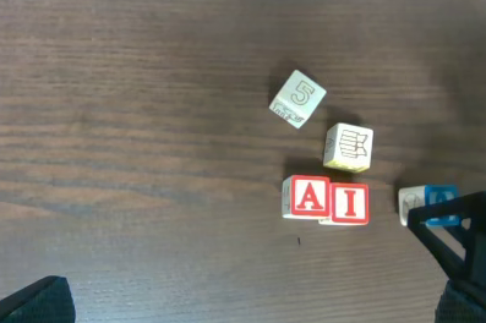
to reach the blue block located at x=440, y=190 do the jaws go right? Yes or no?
Yes
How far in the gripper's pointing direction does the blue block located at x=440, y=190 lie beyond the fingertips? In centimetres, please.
18.9
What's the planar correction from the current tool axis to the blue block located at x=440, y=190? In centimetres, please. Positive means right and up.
[14.3, -8.2]
